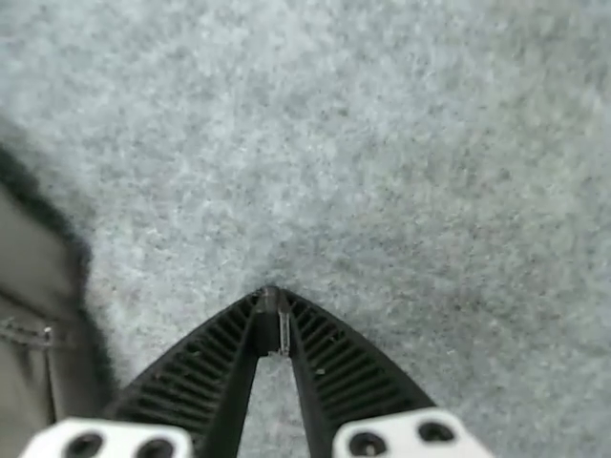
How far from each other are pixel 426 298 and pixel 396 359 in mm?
20

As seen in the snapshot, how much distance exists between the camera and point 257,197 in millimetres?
111

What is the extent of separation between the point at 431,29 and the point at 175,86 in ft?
0.206

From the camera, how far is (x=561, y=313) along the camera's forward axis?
121mm

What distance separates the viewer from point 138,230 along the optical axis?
4.44 inches

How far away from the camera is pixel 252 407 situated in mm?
125

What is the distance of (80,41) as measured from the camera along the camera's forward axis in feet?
0.337

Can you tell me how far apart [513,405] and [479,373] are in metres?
0.015

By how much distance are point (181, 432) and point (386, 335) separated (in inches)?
2.56

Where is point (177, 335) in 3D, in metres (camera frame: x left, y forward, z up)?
(0.032, 0.120, -0.030)

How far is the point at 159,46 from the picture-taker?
0.103 metres

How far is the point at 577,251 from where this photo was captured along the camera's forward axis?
0.117 metres

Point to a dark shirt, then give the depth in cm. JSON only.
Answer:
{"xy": [29, 315], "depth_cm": 10.4}

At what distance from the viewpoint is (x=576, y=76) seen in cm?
10.7

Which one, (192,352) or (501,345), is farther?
(501,345)

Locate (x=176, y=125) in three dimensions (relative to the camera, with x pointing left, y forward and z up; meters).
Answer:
(0.029, 0.107, 0.025)

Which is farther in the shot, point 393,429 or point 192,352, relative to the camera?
point 192,352

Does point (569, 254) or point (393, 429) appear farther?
point (569, 254)
